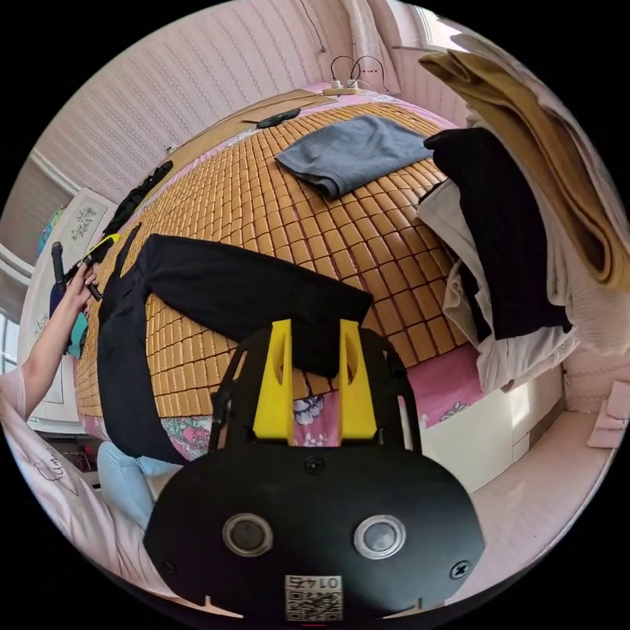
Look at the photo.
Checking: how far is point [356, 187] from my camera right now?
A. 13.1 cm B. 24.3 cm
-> B.
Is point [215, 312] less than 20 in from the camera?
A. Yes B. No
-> A.
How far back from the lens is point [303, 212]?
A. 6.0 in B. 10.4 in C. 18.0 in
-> B.
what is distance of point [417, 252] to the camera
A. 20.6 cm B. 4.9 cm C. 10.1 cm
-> A.
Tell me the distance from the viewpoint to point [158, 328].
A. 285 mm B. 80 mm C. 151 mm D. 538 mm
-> A.
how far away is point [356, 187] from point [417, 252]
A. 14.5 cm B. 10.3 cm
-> A.
